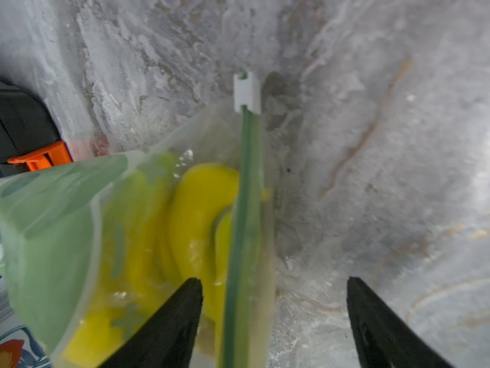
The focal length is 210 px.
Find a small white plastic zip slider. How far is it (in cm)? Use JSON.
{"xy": [247, 85], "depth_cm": 9.5}
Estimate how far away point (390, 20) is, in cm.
6.7
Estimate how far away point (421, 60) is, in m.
0.067
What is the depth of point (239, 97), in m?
0.099
